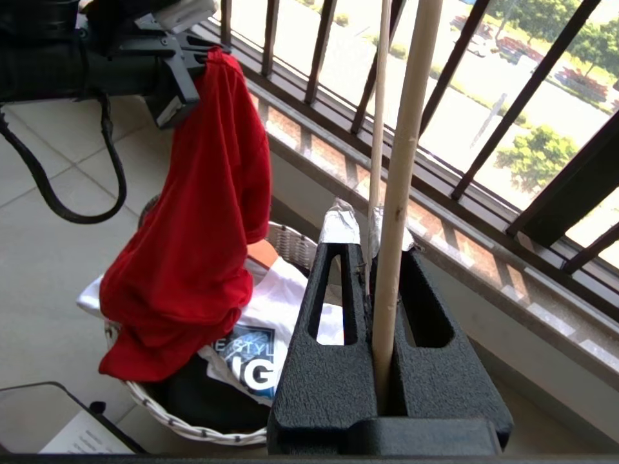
The range from the camera to the spot at pixel 445,116 is 31 in.
In this photo, of the spot at pixel 157,392 and the spot at pixel 594,406, the one closer to the camera is the spot at pixel 157,392.
In the comparison between the spot at pixel 193,350 and the spot at pixel 145,156, the closer to the camera is the spot at pixel 193,350.
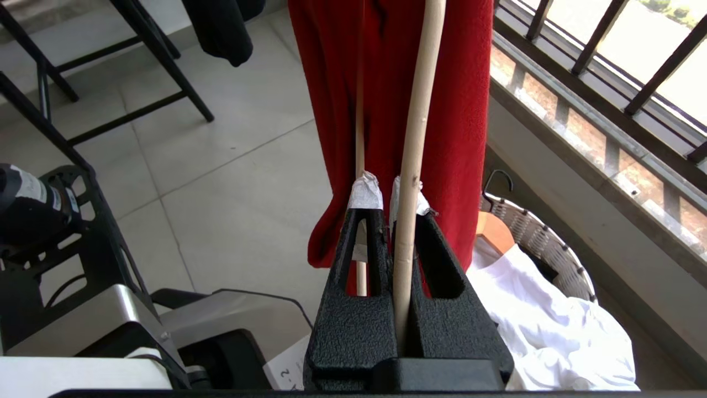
The range from the camera to the spot at pixel 72,124 is 48 in.
In this photo, of the spot at pixel 114,51 and the spot at pixel 212,218, the one closer to the camera is the spot at pixel 212,218.
In the comparison between the spot at pixel 119,85 and the spot at pixel 268,258, the closer to the camera is the spot at pixel 268,258.
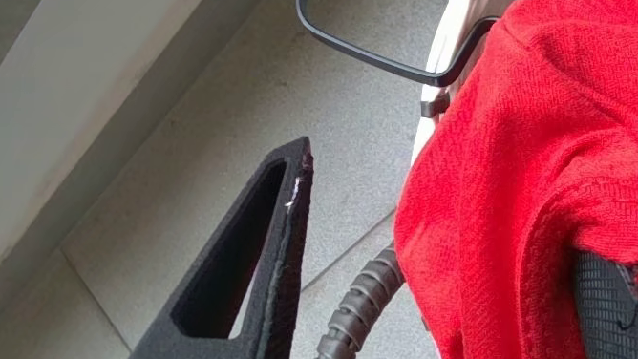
The range from the camera to the spot at pixel 132,251 is 29 in.
